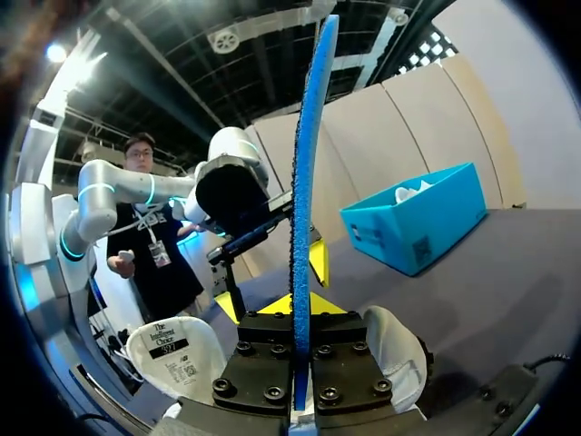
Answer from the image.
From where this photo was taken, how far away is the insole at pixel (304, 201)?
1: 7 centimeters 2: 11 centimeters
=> 1
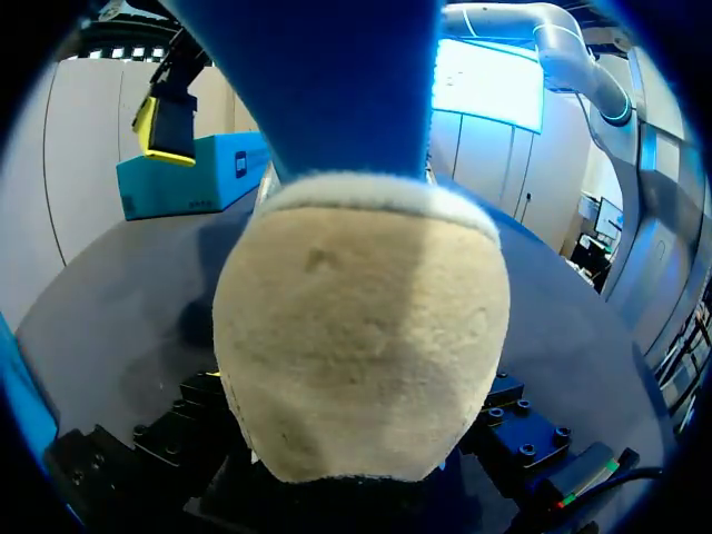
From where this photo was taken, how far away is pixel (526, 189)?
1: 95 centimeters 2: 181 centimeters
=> 2
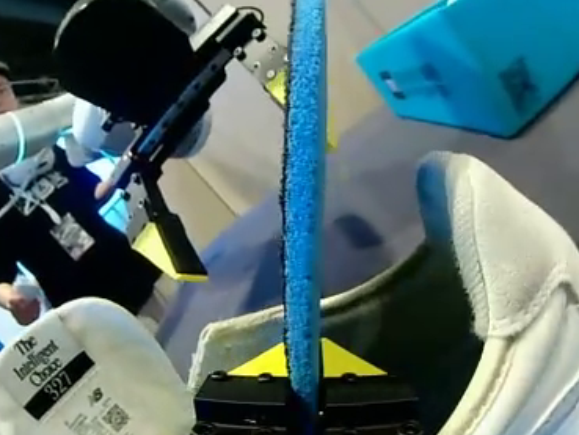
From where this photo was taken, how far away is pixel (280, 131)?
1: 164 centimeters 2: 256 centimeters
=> 1
